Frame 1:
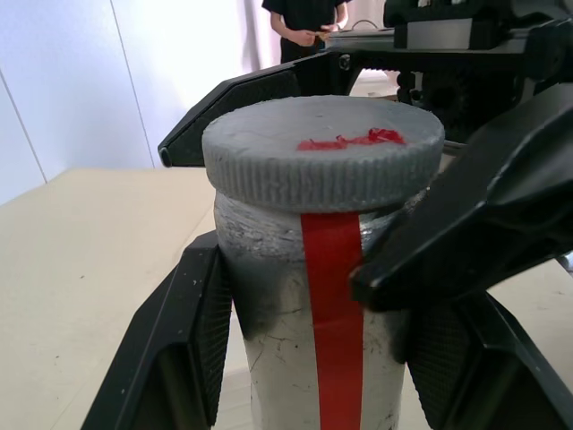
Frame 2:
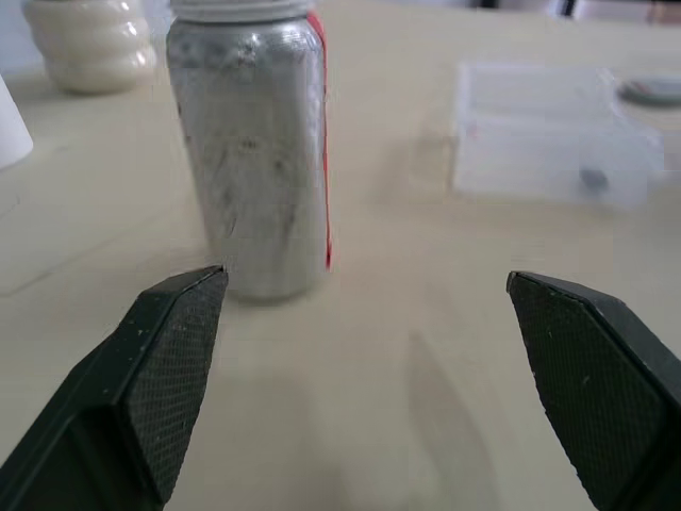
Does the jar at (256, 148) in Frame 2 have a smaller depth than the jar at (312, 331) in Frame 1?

nope

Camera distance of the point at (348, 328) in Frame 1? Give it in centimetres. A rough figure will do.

7

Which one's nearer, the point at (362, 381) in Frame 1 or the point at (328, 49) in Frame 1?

point at (362, 381) in Frame 1

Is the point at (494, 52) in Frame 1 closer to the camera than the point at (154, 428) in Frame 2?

nope

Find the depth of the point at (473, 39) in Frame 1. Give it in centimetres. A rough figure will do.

10

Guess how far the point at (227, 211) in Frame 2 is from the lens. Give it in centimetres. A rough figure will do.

16

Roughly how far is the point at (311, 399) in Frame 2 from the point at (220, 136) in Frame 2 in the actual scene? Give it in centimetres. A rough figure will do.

9

